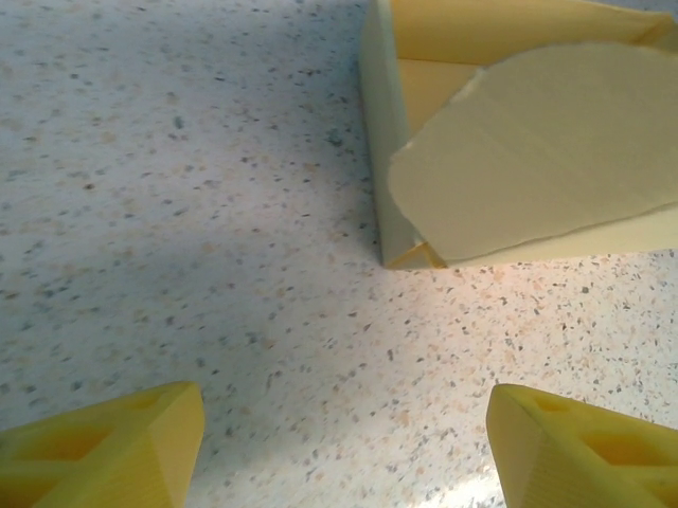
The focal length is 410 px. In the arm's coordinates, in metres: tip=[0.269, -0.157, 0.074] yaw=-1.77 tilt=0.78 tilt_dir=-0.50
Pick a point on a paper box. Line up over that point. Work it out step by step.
Paper box: at (521, 116)
Spot straight below the gripper: (297, 389)
Error right in the picture: about 0.019 m
Error up in the picture: about 0.051 m
Picture right, in the arm's axes = (cos(yaw), sin(yaw)) = (cos(-1.77), sin(-1.77)) = (-0.198, -0.980)
Picture up, in the arm's axes = (-sin(yaw), cos(yaw)) = (0.980, -0.198)
Move = error right * picture right + error up * picture up = 0.019 * (-0.198, -0.980) + 0.051 * (0.980, -0.198) = (0.046, -0.029) m
Goal = tip + move = (0.269, -0.157) + (0.046, -0.029) = (0.315, -0.186) m
Distance to move = sqrt(0.046^2 + (-0.029)^2) = 0.054 m
Lined up already (within 0.02 m)? 0.054 >= 0.02, so no
